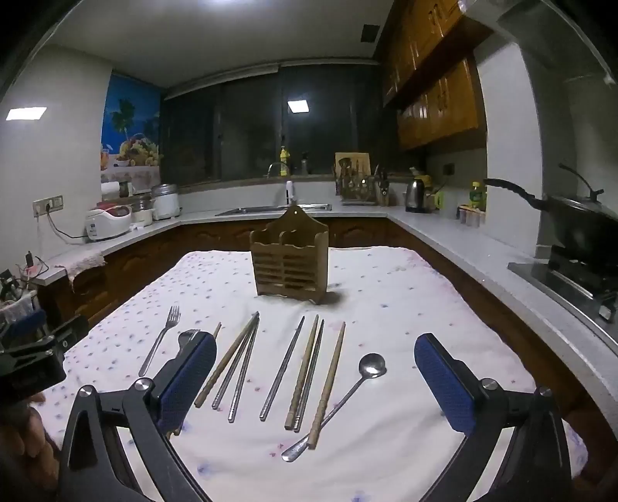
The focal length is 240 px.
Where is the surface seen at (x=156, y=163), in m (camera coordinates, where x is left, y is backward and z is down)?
(1.656, -1.939, -1.068)

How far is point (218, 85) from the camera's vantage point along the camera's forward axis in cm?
178.8

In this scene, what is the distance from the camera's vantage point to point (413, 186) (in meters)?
1.406

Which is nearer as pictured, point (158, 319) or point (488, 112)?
point (158, 319)

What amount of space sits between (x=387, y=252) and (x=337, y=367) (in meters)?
0.509

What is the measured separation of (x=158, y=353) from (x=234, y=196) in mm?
1910

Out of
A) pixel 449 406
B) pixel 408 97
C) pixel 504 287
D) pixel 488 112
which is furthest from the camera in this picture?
pixel 408 97

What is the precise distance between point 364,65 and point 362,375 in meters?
2.507

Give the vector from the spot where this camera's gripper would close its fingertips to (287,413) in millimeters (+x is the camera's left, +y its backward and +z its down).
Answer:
(30, -96, 129)

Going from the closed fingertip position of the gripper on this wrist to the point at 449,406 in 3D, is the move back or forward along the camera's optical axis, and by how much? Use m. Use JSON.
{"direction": "back", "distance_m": 0.062}

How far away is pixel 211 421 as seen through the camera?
0.672 feet

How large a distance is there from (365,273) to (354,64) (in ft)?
7.293

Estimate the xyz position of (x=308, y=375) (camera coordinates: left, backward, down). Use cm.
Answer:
(0.7, -28.3, 14.4)

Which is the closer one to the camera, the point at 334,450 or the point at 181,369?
the point at 181,369

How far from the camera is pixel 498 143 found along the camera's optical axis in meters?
0.642

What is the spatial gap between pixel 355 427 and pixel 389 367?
0.109 meters

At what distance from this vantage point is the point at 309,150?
1970 millimetres

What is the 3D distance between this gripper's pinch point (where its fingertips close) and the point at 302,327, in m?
0.273

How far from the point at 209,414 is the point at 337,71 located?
2.529 meters

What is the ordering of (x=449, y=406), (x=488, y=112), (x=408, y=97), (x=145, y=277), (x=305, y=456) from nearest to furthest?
(x=449, y=406) < (x=305, y=456) < (x=488, y=112) < (x=145, y=277) < (x=408, y=97)

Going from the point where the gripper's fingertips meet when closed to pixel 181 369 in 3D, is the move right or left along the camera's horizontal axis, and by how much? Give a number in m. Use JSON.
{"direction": "left", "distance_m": 0.050}

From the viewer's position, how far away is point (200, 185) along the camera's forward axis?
78.44 inches

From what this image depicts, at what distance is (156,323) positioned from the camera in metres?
0.383

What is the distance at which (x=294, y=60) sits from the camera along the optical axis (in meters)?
1.645

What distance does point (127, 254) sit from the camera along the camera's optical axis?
39.50 inches

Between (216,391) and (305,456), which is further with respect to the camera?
(216,391)

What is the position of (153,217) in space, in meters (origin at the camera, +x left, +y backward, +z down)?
(1.268, -1.553, -0.371)
